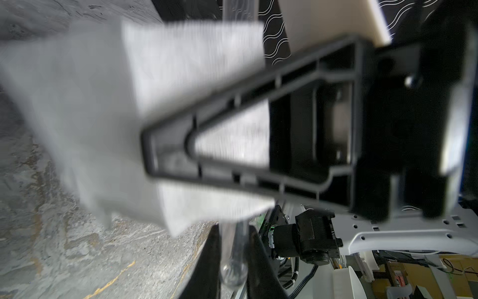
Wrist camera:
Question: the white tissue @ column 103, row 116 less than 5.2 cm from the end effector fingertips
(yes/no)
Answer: no

